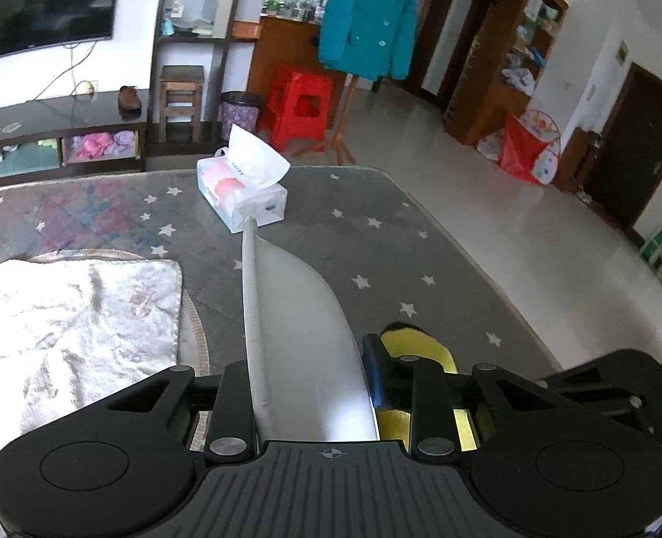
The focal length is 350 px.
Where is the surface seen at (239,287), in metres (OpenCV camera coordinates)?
(-0.106, 0.022, 0.399)

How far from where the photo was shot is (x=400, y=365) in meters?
0.107

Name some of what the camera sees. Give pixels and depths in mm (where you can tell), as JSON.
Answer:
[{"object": "white towel", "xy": [64, 322], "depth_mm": 291}, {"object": "cloth", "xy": [416, 341]}, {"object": "white bowl", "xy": [301, 318]}, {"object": "tissue box", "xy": [244, 195], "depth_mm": 437}, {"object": "table", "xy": [382, 242], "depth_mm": 537}]

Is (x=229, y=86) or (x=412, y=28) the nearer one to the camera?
(x=412, y=28)

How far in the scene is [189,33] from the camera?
1449 millimetres

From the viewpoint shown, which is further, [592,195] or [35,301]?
[592,195]

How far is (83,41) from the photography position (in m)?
1.359

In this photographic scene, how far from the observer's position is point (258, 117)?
6.890 feet

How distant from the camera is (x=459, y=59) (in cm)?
396.5

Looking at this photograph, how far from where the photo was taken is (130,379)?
0.280 m

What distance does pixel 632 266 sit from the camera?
2.832 meters

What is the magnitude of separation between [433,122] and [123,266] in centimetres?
416.9

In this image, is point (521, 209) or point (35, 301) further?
point (521, 209)

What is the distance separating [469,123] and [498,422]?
3.956 m

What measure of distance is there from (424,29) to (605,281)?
4.056m

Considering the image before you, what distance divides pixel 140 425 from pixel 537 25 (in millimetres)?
4429

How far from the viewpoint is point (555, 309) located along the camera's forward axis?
1.847 meters

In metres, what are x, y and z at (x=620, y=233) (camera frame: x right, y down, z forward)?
(3.687, -0.425, 3.355)
